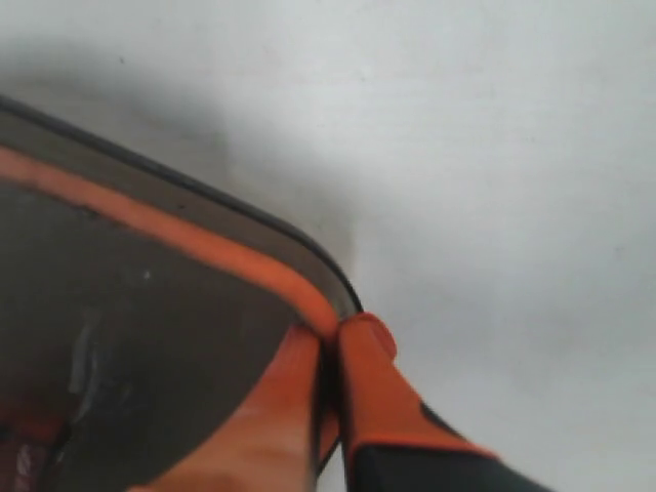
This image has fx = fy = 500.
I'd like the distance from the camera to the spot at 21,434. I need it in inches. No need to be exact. 6in
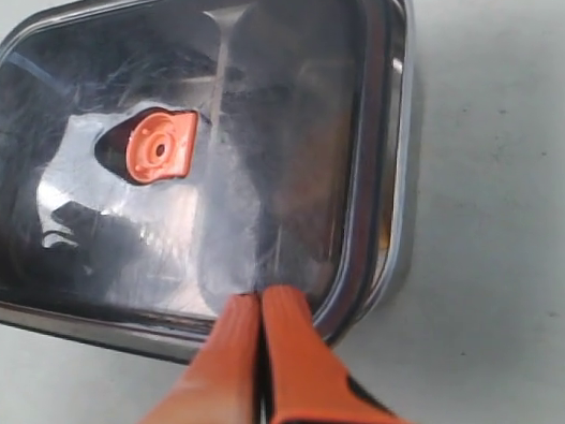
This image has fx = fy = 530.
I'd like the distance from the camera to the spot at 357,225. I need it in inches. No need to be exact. 7in
